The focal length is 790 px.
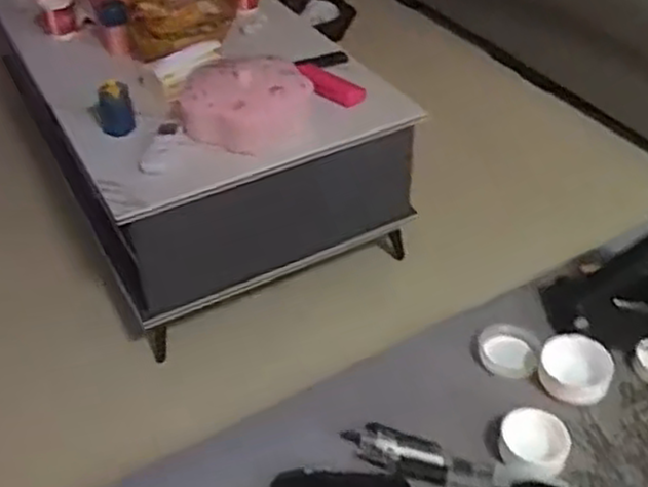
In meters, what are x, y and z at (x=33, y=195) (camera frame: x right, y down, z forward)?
(-0.704, -0.116, 1.878)

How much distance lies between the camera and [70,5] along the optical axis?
1.711 m

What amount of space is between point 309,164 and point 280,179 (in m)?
0.059

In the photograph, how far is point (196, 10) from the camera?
5.305 ft

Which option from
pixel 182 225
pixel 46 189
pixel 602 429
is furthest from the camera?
pixel 46 189

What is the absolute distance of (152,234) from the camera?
1.296 m

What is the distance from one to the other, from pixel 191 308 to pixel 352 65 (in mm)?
639

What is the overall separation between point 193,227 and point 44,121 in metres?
0.551

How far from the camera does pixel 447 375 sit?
0.537 m

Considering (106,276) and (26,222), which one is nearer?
(106,276)

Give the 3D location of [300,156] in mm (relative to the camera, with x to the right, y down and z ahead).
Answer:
(-41, -151, 1364)

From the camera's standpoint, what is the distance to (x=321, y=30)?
1.952 metres

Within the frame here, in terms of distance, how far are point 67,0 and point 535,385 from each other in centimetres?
152.1

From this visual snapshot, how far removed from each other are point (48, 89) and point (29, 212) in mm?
347

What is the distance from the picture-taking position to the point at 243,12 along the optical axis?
1744mm

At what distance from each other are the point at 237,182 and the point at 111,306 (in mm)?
533

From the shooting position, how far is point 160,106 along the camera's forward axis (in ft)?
4.953

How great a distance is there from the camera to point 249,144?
1.365 meters

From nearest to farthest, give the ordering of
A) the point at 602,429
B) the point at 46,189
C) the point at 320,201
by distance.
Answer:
1. the point at 602,429
2. the point at 320,201
3. the point at 46,189

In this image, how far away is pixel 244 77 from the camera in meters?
1.367

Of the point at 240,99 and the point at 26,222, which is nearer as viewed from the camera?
the point at 240,99

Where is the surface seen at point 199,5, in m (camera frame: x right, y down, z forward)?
(-0.263, -0.503, 1.644)
